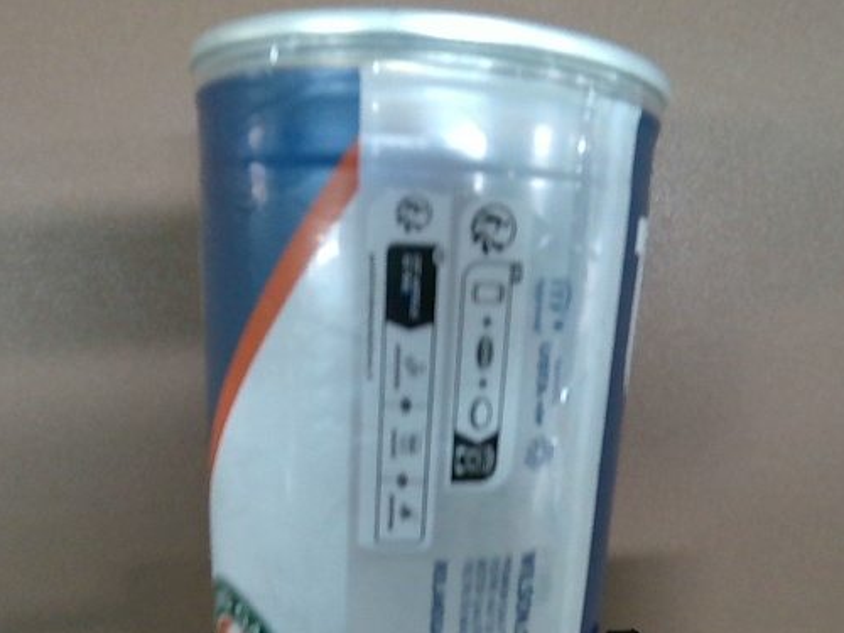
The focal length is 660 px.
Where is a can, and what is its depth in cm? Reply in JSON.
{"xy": [426, 179], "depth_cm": 8.5}
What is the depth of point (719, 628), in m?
0.160
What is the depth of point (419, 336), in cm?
9.0
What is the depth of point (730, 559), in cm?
15.6
